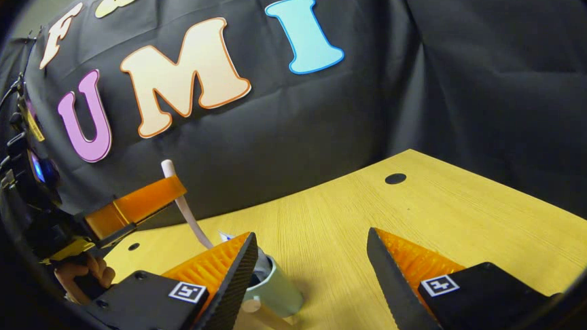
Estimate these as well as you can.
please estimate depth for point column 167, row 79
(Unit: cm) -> approx. 48.3 cm
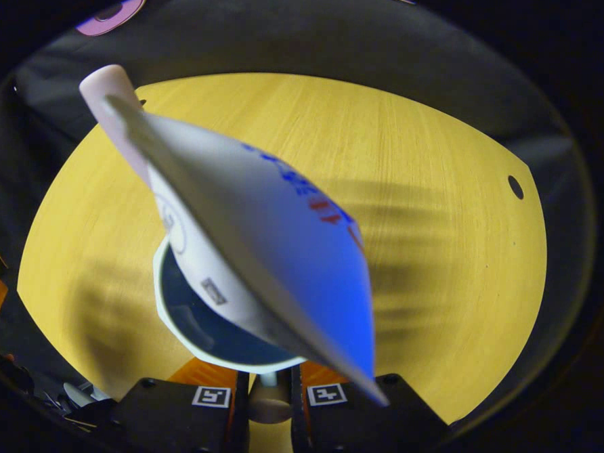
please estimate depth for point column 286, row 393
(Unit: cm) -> approx. 6.8 cm
